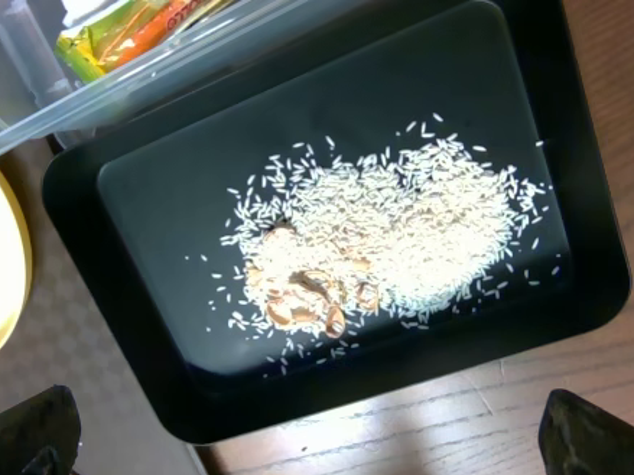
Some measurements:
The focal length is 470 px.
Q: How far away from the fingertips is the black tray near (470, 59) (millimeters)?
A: roughly 222 mm
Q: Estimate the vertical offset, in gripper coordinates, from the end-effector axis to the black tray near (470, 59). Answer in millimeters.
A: up 64 mm
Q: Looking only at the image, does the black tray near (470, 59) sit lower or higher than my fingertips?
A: higher
